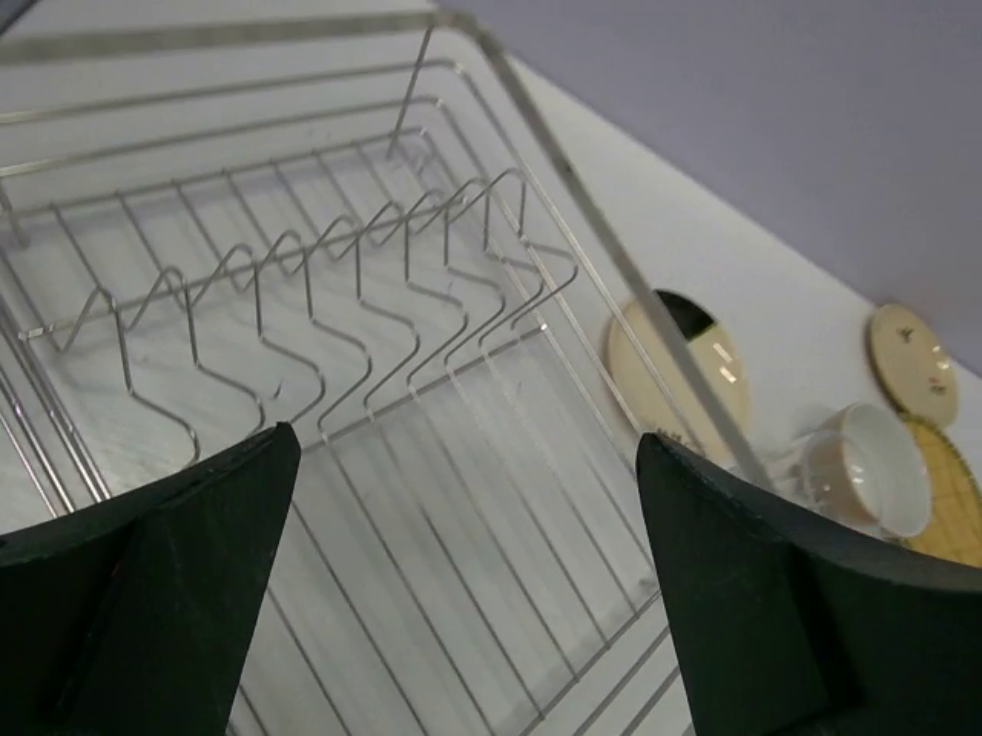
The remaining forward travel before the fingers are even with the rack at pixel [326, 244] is 0.232 m.
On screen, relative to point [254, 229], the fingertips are lower.
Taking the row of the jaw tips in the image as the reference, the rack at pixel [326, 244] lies above it.
